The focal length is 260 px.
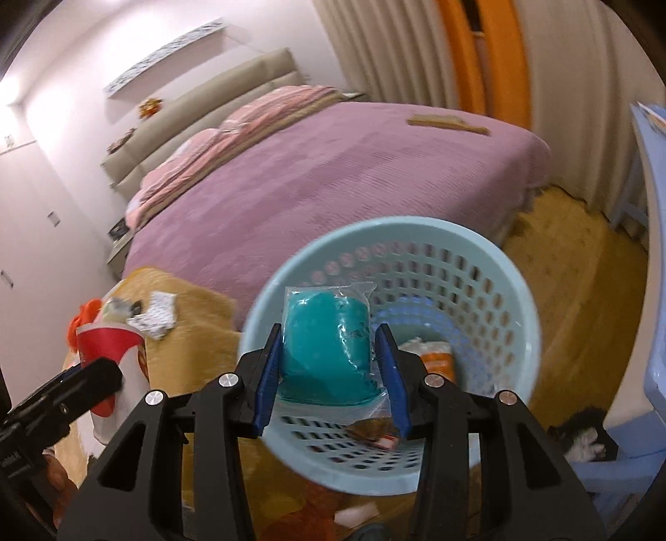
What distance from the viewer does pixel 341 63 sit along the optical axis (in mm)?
1906

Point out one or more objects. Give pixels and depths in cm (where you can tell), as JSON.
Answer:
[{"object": "clear bag", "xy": [327, 346]}, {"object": "orange wrapper", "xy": [437, 362], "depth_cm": 32.7}, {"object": "pale blue basket", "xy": [491, 266], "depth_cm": 20.8}]

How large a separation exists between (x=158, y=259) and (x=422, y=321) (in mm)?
974

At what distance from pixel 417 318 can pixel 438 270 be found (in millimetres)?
109

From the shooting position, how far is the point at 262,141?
141.1cm

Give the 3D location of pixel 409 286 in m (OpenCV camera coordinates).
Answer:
(0.103, 0.021, 0.334)

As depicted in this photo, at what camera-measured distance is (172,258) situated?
31.60 inches

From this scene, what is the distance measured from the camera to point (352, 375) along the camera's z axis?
3.86 inches

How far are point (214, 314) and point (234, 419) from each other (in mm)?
308

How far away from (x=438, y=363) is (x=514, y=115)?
5.031 feet

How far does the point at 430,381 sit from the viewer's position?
0.07 meters

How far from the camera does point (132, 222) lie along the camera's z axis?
1272mm

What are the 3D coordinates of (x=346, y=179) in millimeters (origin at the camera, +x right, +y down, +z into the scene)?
(37, -271, 722)

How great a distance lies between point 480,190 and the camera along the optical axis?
57.6 centimetres

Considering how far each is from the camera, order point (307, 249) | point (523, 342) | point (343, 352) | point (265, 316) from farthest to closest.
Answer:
point (307, 249) > point (265, 316) > point (523, 342) > point (343, 352)

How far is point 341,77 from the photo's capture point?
2067 millimetres

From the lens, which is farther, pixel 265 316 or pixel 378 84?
pixel 378 84

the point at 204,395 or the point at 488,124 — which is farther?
the point at 488,124
